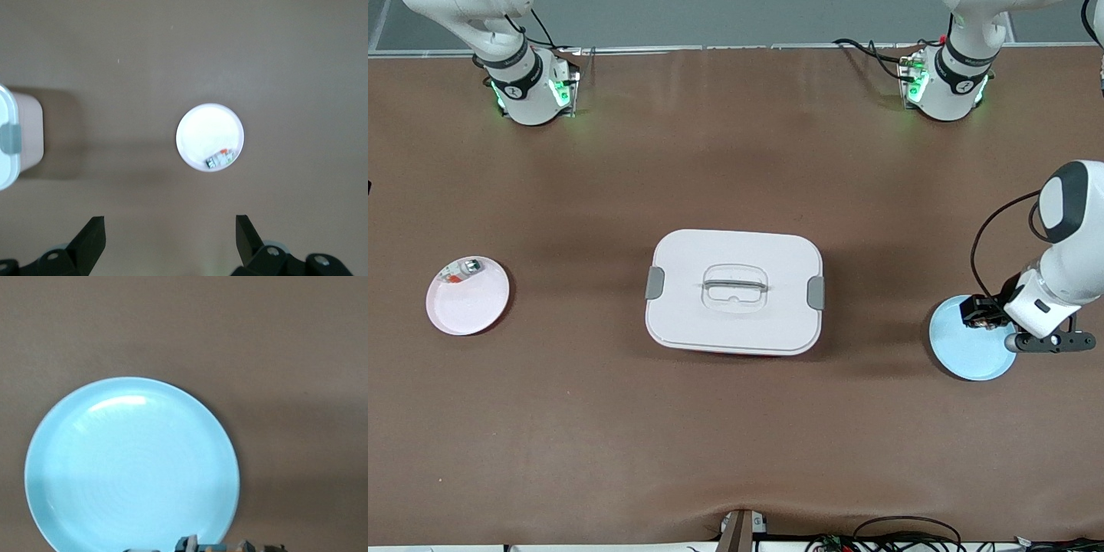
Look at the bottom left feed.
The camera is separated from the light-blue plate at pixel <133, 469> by 331 mm.
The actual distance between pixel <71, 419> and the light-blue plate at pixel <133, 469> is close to 69 mm.
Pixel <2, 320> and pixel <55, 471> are 136 mm apart.
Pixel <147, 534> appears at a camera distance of 335 mm.
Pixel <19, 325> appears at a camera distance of 337 mm.
